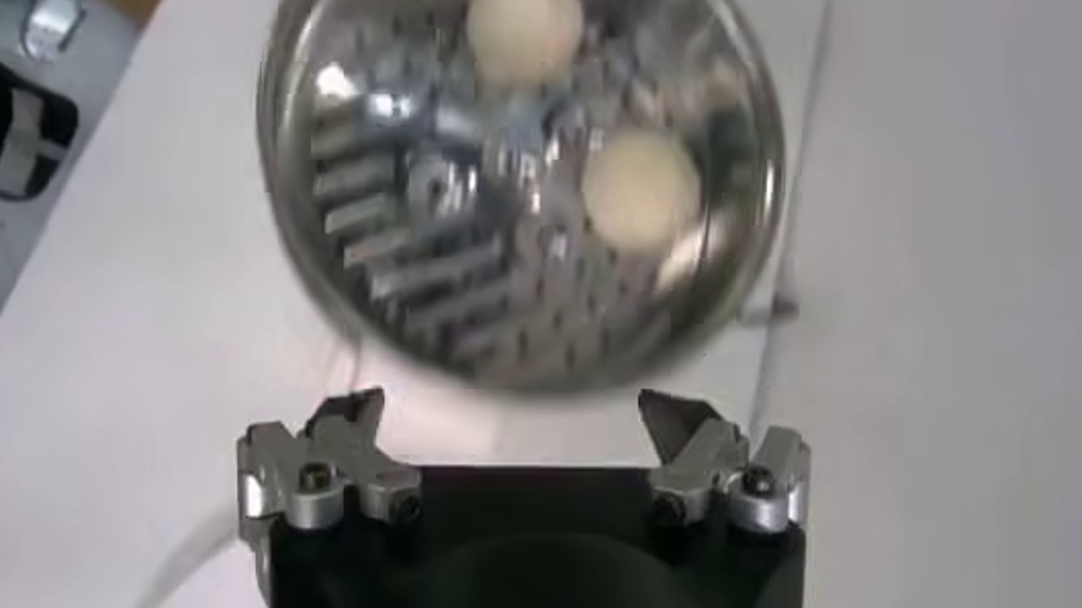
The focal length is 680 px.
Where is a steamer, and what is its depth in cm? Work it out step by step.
Location: (334, 201)
Endpoints: (261, 150), (779, 113)
Apparent span = sqrt((779 - 261)**2 + (150 - 113)**2) = 519 px
Actual span ~ 28.6 cm
Distance from the camera = focal length * actual span / apparent span = 680 * 28.6 / 519 = 37.5 cm
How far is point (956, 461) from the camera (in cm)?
61.4
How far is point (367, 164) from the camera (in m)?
0.41
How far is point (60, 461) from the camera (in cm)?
46.4
